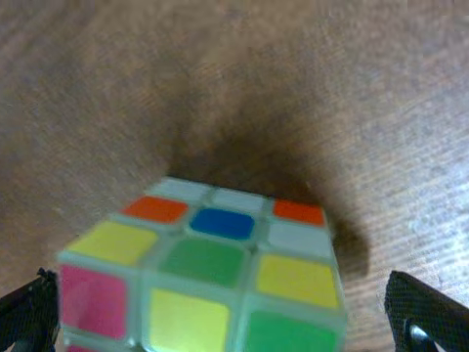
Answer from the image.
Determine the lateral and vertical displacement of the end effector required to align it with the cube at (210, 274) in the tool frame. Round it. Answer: left 0.00 m and up 0.03 m
